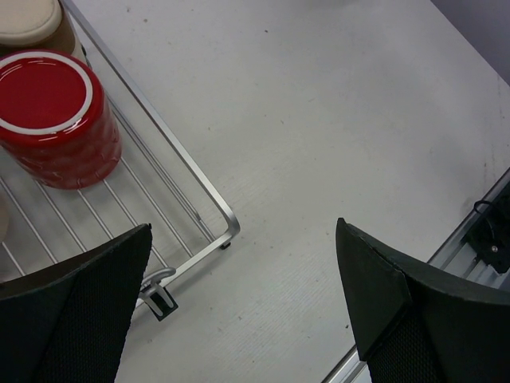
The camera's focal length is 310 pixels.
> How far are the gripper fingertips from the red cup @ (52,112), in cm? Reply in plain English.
approx 17.5 cm
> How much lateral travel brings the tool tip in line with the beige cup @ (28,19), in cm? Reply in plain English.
Maybe 16.7 cm to the left.
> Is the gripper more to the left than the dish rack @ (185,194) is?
Nope
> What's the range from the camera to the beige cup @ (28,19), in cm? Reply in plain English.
23.4 cm.
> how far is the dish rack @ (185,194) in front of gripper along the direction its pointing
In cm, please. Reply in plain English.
15.8 cm or so.
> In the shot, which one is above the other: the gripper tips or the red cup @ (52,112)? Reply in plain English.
The red cup @ (52,112) appears above the gripper tips in the shot.
